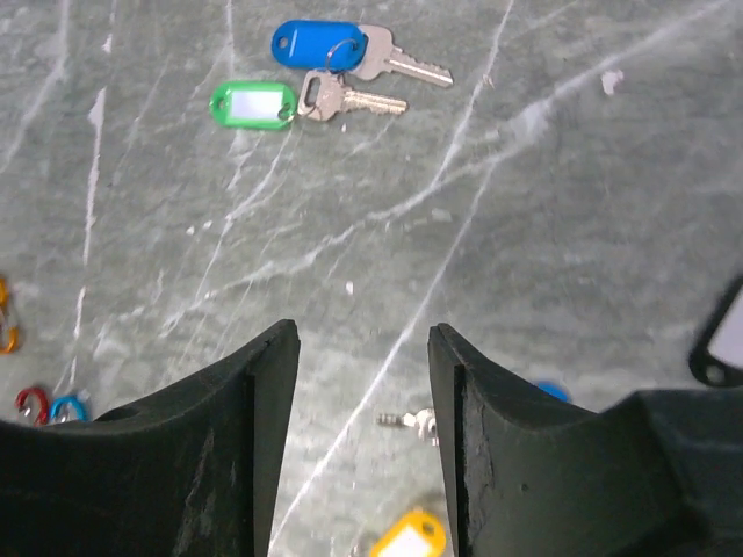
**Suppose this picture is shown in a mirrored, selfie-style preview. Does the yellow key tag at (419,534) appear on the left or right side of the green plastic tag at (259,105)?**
left

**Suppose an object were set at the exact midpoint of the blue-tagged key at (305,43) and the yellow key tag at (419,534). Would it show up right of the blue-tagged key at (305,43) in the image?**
yes

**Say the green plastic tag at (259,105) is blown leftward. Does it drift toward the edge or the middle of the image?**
the edge

